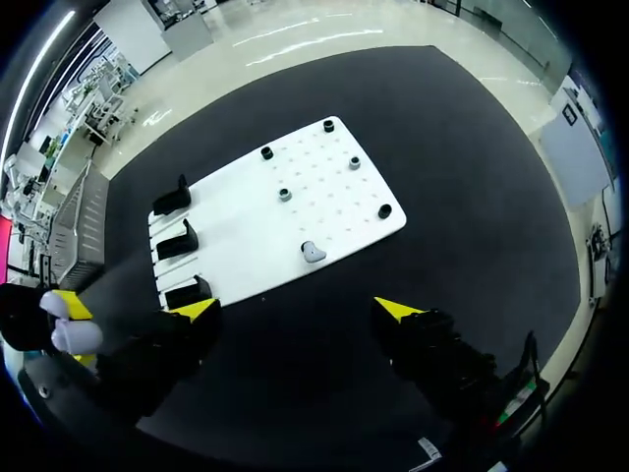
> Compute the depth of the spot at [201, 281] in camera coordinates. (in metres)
Looks like 0.178 metres.
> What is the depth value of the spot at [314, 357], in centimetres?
About 16.8 centimetres.
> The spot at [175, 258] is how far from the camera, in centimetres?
Depth: 21.8 centimetres.
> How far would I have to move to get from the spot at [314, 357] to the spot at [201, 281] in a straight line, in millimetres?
Looks like 129 millimetres.
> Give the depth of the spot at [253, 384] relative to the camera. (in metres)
I'd say 0.167 metres.
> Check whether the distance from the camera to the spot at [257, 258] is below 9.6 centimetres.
No
